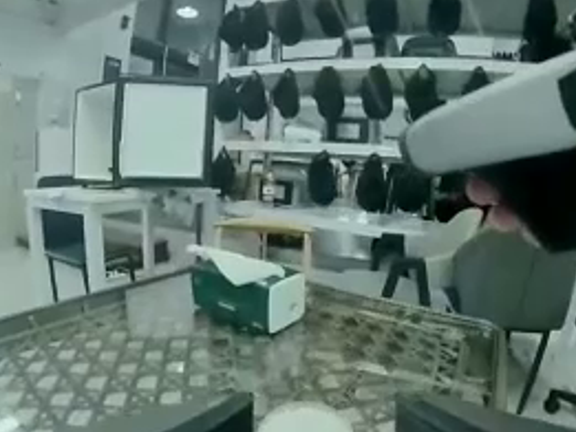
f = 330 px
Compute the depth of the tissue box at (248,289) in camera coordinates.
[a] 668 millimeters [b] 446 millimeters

b

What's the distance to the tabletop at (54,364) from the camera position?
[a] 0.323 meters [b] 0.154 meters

a

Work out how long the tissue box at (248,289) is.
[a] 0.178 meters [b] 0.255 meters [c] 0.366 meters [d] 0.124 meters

a

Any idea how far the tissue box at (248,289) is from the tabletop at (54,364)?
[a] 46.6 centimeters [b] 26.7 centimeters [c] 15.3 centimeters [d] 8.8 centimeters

b

